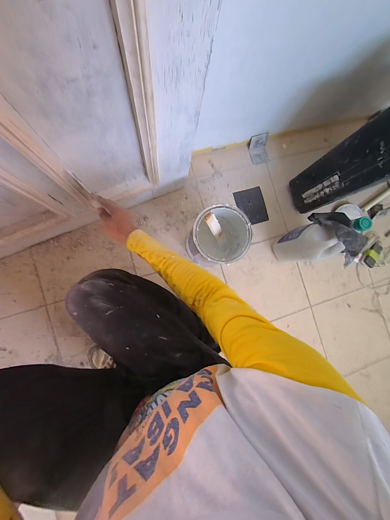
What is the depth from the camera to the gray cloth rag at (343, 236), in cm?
56.8
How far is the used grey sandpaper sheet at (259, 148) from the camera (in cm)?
75.5
